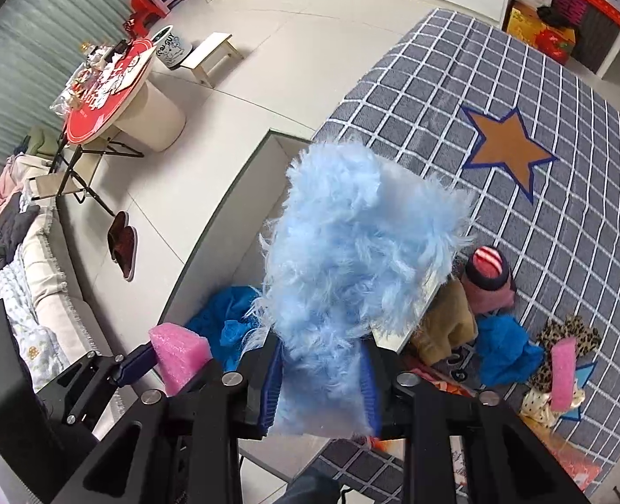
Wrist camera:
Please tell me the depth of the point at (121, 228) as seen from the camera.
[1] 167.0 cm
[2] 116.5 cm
2
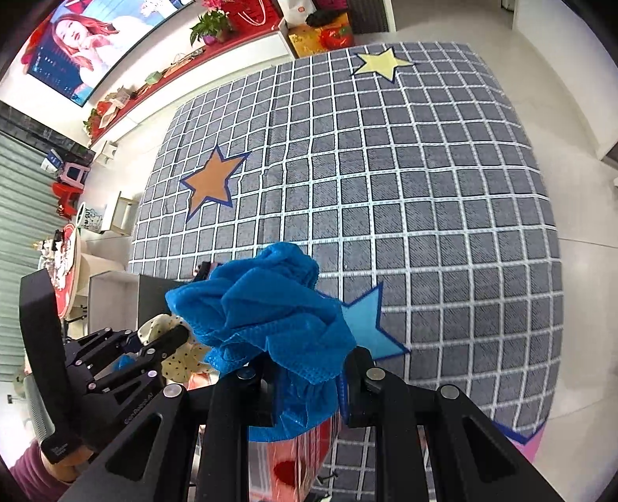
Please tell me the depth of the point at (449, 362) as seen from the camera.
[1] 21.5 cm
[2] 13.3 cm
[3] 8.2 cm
1
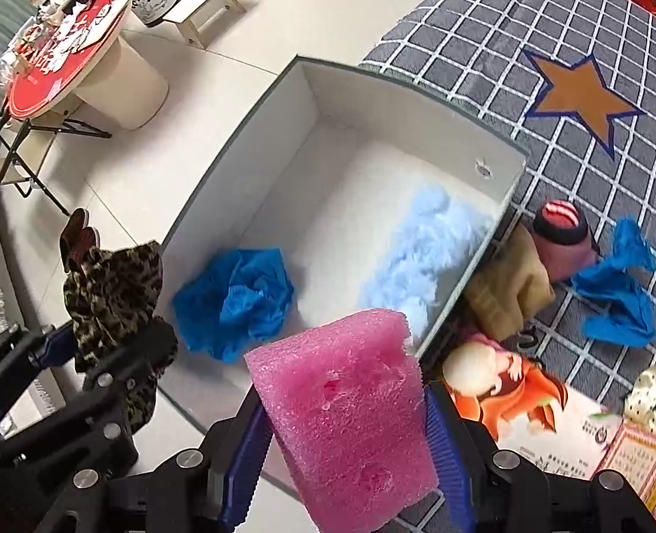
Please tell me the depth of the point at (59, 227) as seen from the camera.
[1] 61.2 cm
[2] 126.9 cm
2
